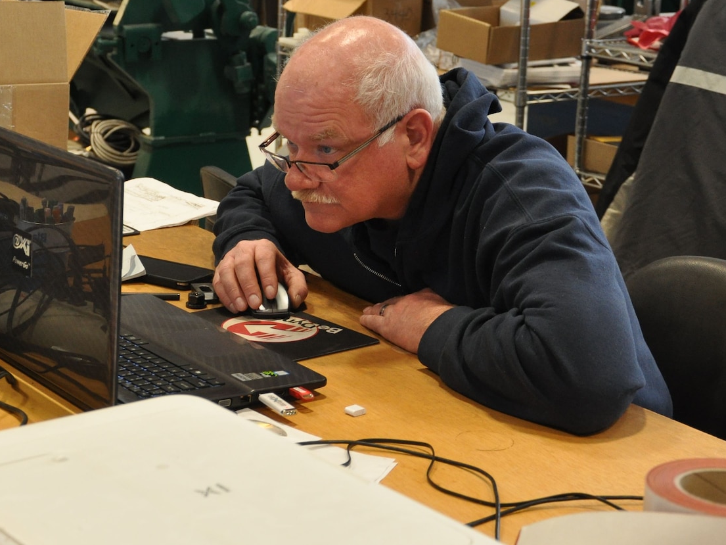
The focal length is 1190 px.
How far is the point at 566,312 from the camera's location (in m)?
1.42

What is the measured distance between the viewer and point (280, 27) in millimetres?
4122

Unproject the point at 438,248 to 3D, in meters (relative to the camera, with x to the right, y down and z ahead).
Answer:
(0.11, -0.04, 1.73)

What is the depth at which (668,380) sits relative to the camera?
1.72 meters

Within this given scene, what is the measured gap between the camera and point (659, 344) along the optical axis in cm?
174

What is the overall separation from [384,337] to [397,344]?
4 cm

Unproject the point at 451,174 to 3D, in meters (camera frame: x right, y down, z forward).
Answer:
(0.12, -0.14, 1.68)

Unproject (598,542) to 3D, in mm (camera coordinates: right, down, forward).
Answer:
(175, 201, 918)

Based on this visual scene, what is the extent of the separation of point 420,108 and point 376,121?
67 millimetres

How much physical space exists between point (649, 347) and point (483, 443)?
480mm

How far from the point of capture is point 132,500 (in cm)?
84

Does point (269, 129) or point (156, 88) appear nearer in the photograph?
point (156, 88)

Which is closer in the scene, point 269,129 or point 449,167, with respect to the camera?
point 449,167

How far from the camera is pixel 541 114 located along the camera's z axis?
157 inches

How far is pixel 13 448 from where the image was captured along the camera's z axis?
2.99 feet

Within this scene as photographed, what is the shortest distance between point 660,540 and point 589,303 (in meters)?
0.57

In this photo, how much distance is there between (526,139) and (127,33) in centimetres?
204

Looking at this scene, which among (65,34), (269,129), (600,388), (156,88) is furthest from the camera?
(269,129)

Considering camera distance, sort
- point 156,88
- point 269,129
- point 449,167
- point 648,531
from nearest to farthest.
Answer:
point 648,531
point 449,167
point 156,88
point 269,129

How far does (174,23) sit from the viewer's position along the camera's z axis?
11.8ft

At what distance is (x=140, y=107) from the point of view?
3846 millimetres

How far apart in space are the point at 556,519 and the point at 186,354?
680mm

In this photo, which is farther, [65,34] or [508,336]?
[65,34]
